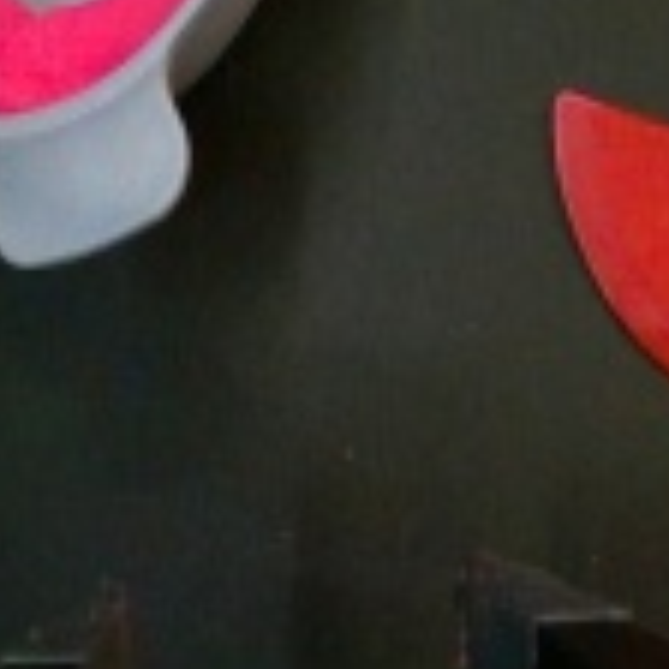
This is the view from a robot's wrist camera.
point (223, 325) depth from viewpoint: 22.2 centimeters.
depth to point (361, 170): 21.9 centimeters.
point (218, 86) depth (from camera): 22.5 centimeters.
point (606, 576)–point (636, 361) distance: 3.6 centimeters.
